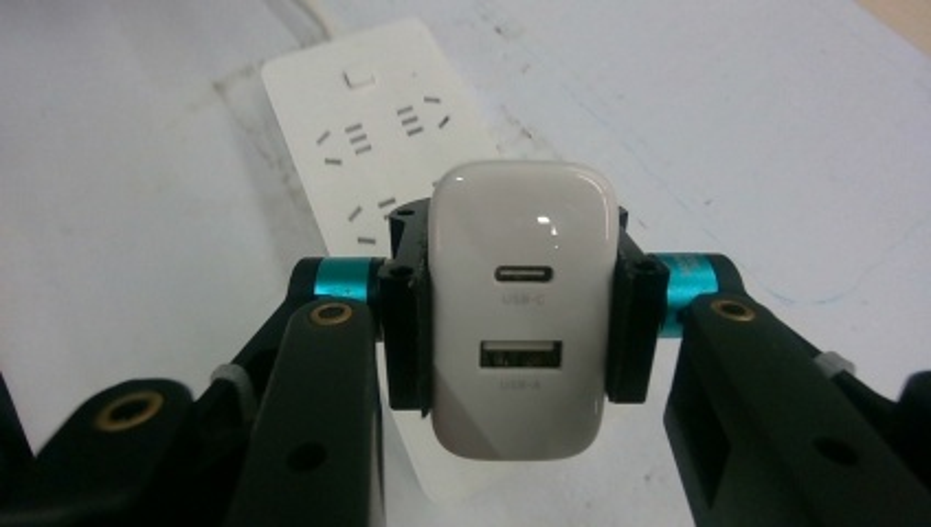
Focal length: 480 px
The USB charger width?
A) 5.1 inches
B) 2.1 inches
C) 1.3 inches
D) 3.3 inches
C
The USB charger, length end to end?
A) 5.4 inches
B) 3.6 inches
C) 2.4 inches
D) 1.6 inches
C
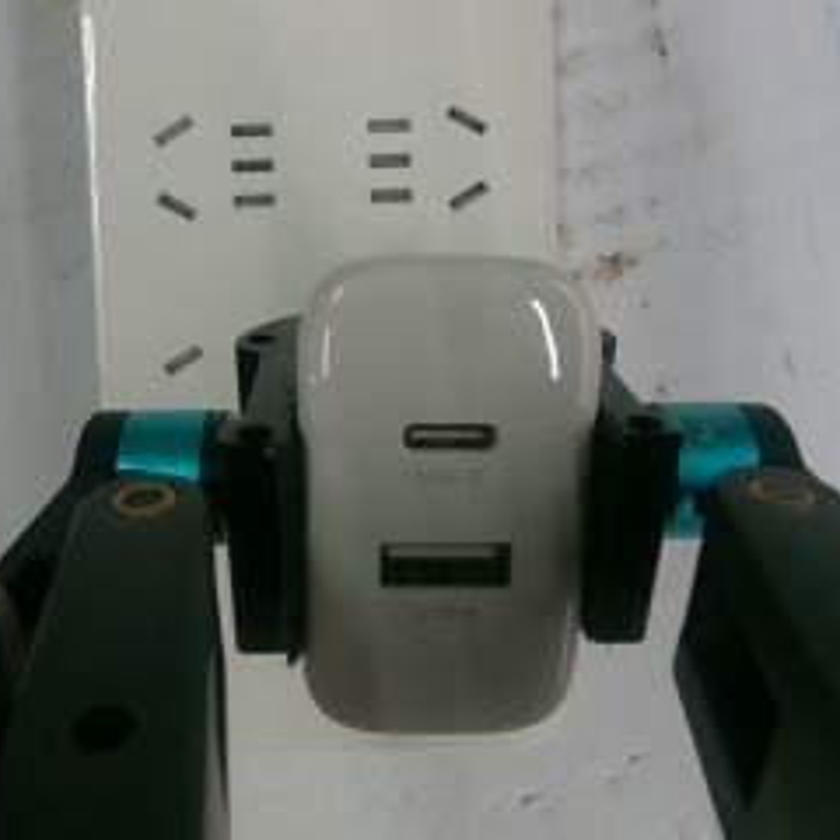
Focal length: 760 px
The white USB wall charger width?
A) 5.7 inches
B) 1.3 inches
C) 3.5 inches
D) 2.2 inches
B
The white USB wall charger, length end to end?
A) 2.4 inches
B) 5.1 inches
A
